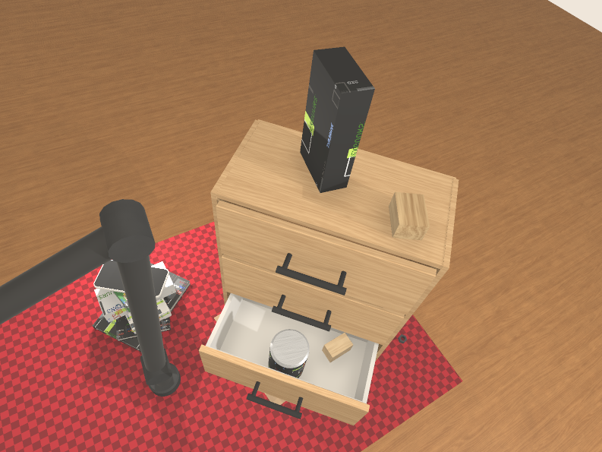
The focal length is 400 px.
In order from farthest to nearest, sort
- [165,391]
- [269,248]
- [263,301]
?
[165,391]
[263,301]
[269,248]

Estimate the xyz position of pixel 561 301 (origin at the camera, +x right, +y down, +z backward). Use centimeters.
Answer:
(142.9, 41.2, -220.3)

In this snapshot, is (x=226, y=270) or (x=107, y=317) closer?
(x=226, y=270)

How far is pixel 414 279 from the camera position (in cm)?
55.1

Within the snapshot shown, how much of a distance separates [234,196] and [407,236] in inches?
9.61

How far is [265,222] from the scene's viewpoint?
55.7 cm

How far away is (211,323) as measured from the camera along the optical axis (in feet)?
3.377

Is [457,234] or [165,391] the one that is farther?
[457,234]

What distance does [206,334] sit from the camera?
1.011m

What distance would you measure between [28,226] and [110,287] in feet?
5.272

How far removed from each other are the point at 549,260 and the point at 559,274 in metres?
0.093

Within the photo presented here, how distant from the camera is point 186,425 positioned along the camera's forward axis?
0.888 metres

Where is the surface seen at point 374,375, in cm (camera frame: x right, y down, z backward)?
(18.2, 36.9, -99.2)

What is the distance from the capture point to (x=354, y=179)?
1.980 ft

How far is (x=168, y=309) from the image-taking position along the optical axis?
0.977 metres

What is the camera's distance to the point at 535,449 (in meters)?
1.746

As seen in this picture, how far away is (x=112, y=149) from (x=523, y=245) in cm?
258.8
